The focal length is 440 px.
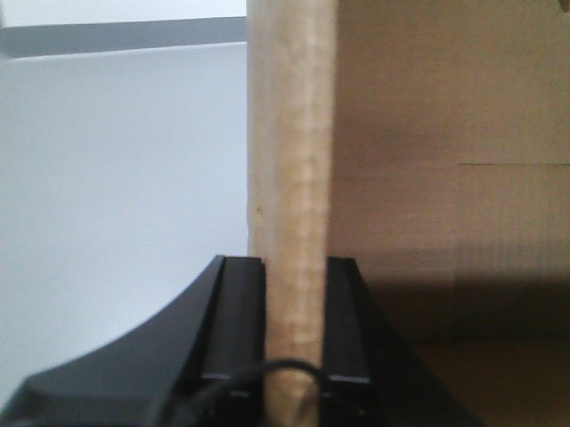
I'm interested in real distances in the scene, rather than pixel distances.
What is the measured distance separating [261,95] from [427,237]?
240mm

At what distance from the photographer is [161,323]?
0.079m

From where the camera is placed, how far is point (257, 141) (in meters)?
0.127

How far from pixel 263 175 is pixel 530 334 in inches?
12.23

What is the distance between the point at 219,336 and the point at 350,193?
0.812 feet

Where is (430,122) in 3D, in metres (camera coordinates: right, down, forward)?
(0.108, -0.049, 0.306)

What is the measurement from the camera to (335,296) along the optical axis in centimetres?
9.1

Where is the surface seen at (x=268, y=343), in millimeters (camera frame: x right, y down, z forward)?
(-1, 28, 80)

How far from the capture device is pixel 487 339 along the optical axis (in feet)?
1.049

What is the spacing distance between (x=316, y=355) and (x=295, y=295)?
0.010m

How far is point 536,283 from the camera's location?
1.073 feet

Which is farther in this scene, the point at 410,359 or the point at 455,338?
the point at 455,338

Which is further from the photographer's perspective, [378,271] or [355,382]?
[378,271]

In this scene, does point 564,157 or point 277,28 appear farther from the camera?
point 564,157

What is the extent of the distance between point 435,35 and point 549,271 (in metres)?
0.194

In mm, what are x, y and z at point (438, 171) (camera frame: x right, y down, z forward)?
(118, -16, 316)

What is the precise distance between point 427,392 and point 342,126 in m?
0.272

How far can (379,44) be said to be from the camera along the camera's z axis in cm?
31.4

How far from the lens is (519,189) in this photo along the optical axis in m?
0.318

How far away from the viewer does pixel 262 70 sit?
106 mm

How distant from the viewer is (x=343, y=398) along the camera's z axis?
2.75 inches
